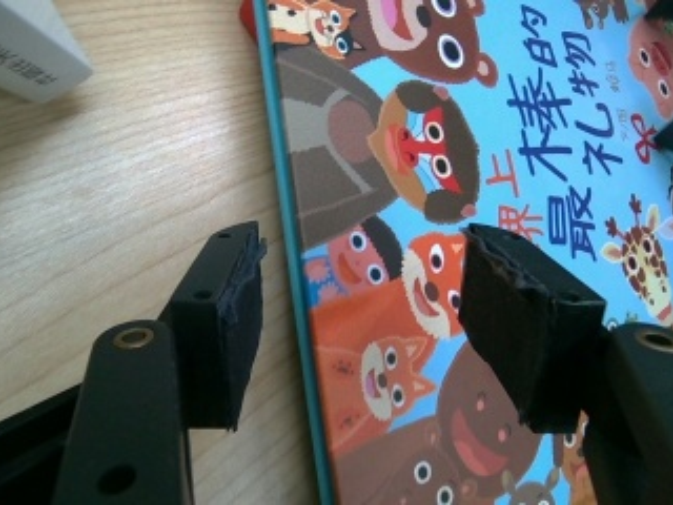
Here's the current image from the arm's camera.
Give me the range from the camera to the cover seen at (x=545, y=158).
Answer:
6.6 inches
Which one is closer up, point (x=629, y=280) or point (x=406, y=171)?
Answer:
Point (x=406, y=171)
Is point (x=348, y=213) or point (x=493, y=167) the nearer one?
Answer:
Point (x=348, y=213)
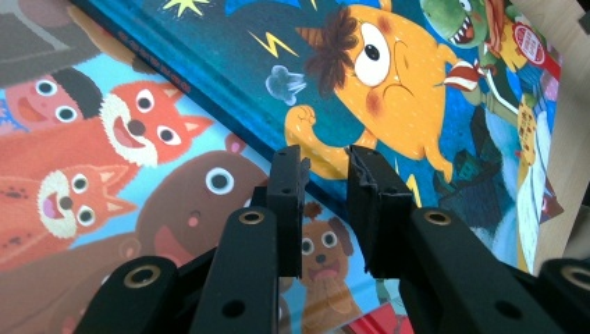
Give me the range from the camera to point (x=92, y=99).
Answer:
3.7 inches
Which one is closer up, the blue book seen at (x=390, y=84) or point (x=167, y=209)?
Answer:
Point (x=167, y=209)
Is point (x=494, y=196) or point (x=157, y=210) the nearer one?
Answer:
Point (x=157, y=210)
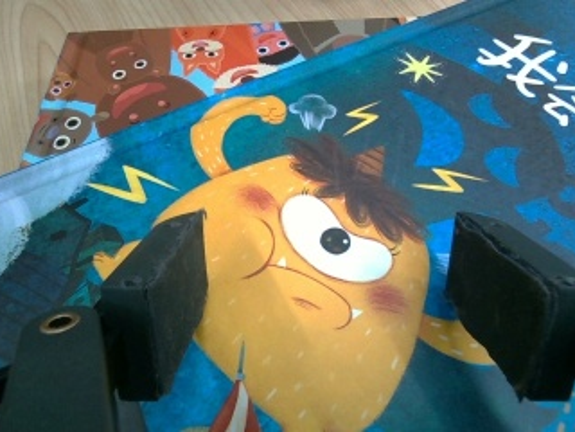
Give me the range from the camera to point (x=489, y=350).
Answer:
2.9 inches
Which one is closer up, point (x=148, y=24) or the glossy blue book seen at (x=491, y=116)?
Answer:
The glossy blue book seen at (x=491, y=116)
